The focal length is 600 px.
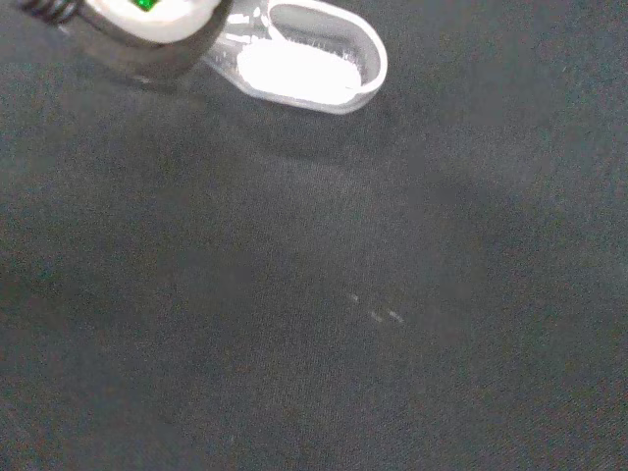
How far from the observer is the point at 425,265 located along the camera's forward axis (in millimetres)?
203

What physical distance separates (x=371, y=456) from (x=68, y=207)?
0.123 meters

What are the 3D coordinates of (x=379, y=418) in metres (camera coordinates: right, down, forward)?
(0.019, 0.055, 0.181)

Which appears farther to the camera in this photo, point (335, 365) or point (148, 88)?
point (148, 88)

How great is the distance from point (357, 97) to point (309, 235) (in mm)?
57

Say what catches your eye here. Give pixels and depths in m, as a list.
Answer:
- weighing funnel [313, 56]: 0.223 m

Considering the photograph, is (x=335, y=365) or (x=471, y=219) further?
(x=471, y=219)

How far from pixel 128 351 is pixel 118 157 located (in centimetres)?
6.7

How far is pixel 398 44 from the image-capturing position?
239 mm

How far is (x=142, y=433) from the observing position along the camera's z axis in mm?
171

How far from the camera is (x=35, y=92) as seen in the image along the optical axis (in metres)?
0.210

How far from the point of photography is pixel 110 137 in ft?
0.678

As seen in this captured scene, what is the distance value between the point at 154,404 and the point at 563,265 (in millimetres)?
142

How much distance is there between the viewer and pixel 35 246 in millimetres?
188

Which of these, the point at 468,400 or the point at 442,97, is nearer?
the point at 468,400

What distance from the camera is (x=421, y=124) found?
0.740ft

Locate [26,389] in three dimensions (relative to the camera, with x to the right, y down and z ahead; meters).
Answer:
(-0.082, 0.043, 0.172)

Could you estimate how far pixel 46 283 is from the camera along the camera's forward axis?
0.184 meters
